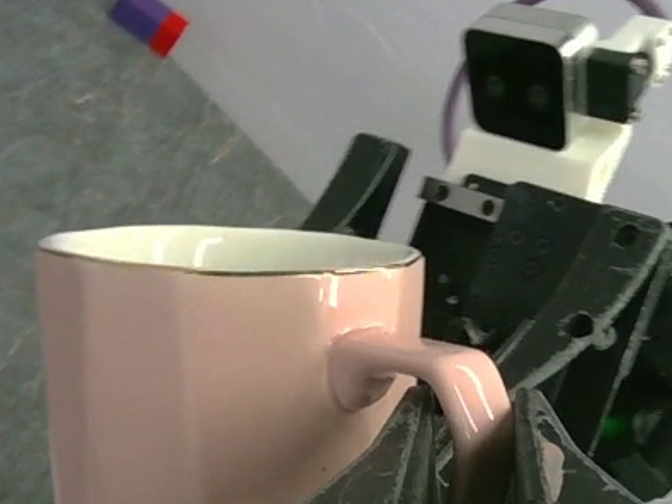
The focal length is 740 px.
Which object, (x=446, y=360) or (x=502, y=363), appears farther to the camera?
(x=502, y=363)

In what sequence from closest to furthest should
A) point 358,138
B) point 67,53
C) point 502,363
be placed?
point 502,363
point 358,138
point 67,53

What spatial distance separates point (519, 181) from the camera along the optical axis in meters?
0.24

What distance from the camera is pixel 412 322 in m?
0.16

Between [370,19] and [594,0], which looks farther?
[370,19]

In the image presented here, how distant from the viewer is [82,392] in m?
0.15

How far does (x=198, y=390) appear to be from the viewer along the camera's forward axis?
141 millimetres

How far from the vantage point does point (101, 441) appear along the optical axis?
147 millimetres

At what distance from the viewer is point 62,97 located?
2.240 feet

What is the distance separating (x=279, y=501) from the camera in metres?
0.15

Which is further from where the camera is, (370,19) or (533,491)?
(370,19)

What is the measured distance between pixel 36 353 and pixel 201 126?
12.08 inches

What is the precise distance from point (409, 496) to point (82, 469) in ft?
0.27

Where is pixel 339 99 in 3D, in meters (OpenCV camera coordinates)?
(0.008, -0.153, 0.773)

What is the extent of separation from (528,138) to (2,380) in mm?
394

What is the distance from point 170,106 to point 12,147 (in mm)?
170

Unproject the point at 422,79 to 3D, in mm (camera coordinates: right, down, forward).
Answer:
(87, -166, 724)

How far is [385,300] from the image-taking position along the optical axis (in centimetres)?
15.4

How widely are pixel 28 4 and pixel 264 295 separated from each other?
0.67m

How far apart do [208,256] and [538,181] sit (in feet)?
0.39

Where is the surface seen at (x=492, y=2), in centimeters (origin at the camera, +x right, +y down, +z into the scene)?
(14.2, -22.4, 66.3)

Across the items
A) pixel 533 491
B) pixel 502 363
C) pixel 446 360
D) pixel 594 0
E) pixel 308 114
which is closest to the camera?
pixel 533 491

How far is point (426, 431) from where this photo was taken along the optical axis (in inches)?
4.60
